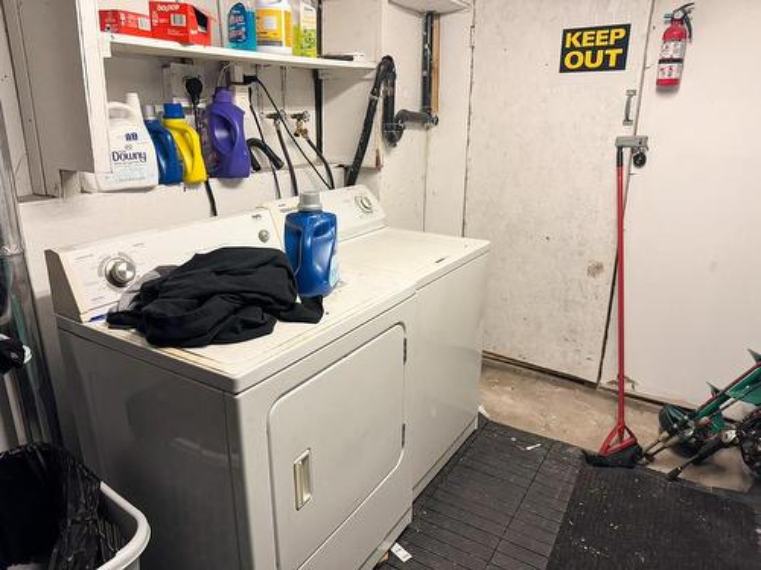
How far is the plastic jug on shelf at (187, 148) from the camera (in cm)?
183.4
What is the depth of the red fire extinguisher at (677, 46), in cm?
229.5
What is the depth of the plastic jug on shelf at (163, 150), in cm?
177.2
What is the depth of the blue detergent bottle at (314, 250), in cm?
155.1
